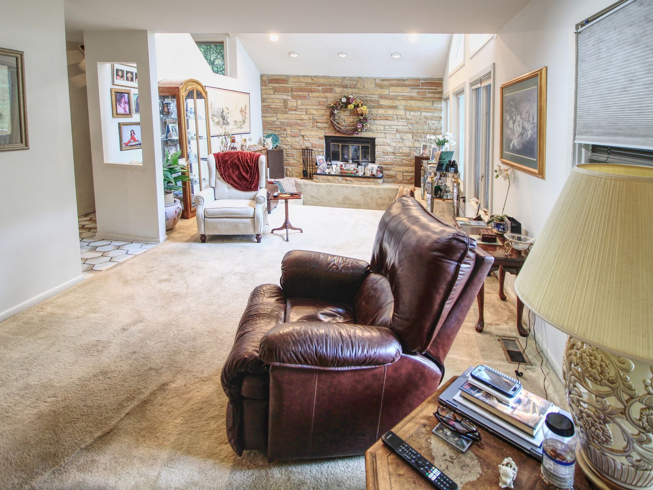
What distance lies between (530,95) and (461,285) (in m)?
2.06

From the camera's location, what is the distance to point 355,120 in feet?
29.0

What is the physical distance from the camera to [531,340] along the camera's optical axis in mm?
3155

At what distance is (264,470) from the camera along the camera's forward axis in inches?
75.1

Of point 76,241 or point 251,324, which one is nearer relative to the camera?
point 251,324

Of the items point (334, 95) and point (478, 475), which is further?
point (334, 95)

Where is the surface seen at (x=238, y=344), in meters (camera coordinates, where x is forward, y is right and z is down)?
(1.96, -0.36, 0.41)

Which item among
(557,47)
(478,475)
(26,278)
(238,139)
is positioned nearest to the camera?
(478,475)

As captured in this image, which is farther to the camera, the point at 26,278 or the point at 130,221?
the point at 130,221

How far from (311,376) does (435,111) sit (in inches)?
301

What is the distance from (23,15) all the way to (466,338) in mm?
3726

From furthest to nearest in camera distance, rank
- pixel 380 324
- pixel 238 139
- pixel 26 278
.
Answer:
pixel 238 139
pixel 26 278
pixel 380 324

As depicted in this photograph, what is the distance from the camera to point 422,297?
1751 millimetres

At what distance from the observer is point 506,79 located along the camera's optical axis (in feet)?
13.0

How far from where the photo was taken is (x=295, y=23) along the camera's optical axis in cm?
423

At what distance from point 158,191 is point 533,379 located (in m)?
4.10

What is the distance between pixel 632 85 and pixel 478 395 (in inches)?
53.5

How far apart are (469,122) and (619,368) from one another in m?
5.27

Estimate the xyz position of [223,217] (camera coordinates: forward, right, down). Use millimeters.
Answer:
(5349, -1144, -305)

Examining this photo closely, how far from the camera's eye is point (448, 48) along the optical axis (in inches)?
300

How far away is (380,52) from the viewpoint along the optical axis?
7.93 m

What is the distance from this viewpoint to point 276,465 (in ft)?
6.35

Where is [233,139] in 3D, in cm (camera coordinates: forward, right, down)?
(775, -150, -170)
